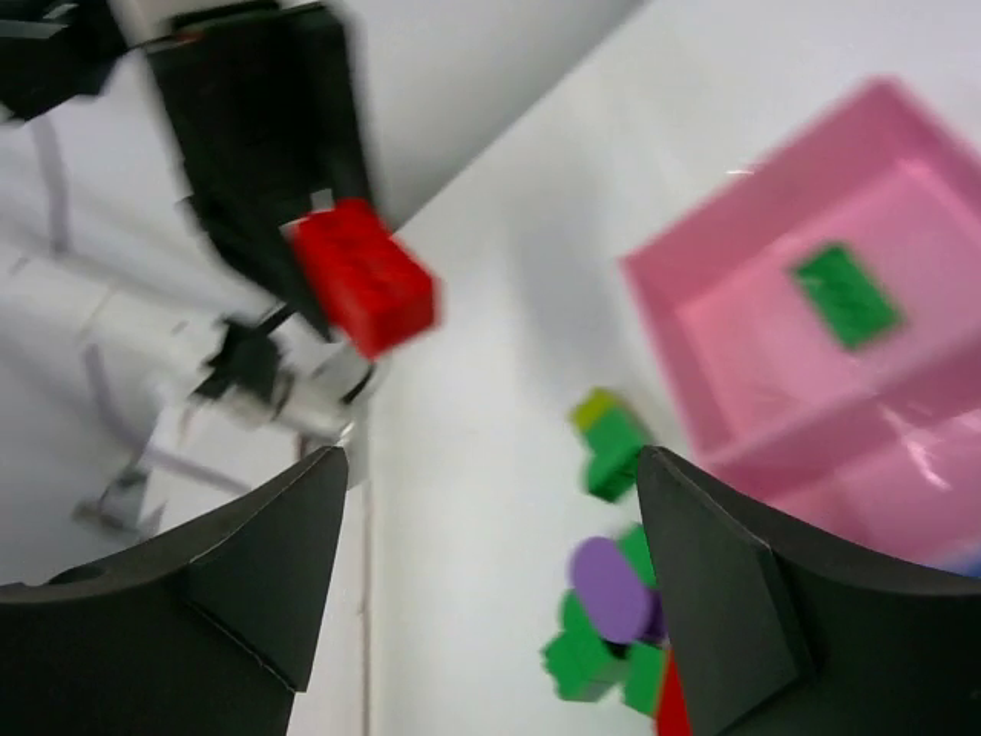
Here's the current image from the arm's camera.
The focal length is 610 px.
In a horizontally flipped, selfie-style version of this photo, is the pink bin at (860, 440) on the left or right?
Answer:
left
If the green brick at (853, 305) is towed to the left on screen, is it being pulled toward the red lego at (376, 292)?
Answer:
yes
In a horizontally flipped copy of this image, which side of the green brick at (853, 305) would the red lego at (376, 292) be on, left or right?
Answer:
right
